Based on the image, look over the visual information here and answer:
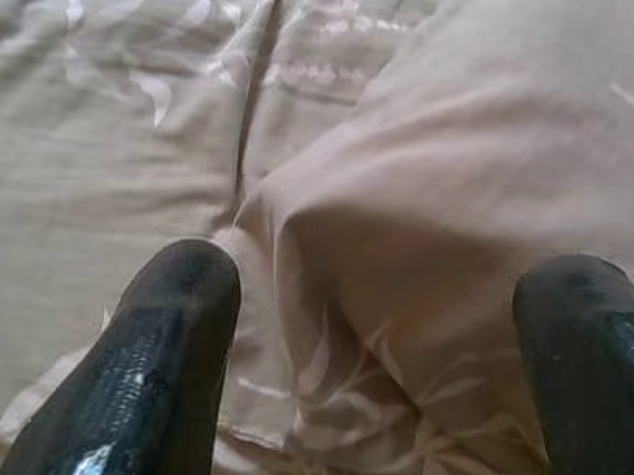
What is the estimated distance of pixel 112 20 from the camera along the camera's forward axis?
14.84 inches

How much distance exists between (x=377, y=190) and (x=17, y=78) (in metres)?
0.229

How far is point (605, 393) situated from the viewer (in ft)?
0.234

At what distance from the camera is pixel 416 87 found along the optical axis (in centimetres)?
28.8

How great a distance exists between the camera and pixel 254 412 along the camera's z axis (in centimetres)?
30.6

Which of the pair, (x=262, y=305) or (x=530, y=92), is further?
(x=262, y=305)

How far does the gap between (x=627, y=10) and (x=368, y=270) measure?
178 millimetres

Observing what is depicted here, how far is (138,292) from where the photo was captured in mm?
86

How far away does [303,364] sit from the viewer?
0.284 meters

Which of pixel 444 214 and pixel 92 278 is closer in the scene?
pixel 444 214

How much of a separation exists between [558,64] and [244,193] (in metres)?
0.177

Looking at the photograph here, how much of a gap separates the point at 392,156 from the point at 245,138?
13.3 cm

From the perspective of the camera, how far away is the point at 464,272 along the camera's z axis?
250 millimetres

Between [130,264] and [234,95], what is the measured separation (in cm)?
11.8

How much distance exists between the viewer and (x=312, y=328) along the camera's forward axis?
0.947 ft

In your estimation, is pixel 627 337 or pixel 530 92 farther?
pixel 530 92

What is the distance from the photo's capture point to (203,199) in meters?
0.349

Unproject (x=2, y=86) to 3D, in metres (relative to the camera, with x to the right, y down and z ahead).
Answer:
(-0.177, -0.084, 0.352)

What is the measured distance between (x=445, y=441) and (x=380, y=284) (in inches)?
3.77

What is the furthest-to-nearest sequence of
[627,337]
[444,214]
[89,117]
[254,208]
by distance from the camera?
[89,117]
[254,208]
[444,214]
[627,337]

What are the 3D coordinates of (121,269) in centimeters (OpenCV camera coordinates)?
(-10.2, 1.7, 32.7)

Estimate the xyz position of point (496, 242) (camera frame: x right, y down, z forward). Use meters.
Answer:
(0.070, 0.002, 0.242)

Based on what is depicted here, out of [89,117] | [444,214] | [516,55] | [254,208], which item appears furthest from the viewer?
[89,117]
